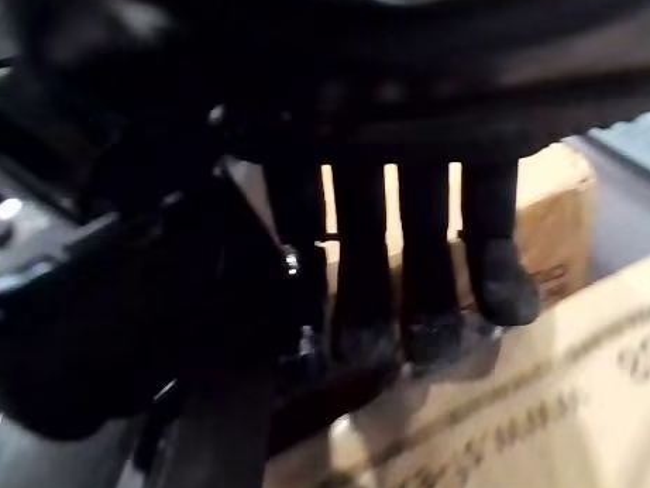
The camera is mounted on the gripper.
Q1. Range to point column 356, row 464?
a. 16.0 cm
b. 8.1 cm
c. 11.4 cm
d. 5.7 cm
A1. c. 11.4 cm

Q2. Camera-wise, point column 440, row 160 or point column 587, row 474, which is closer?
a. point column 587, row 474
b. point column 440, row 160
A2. b. point column 440, row 160

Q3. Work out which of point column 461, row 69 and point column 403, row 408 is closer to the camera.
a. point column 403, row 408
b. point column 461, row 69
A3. b. point column 461, row 69

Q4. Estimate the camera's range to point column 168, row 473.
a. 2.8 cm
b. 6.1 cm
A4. b. 6.1 cm

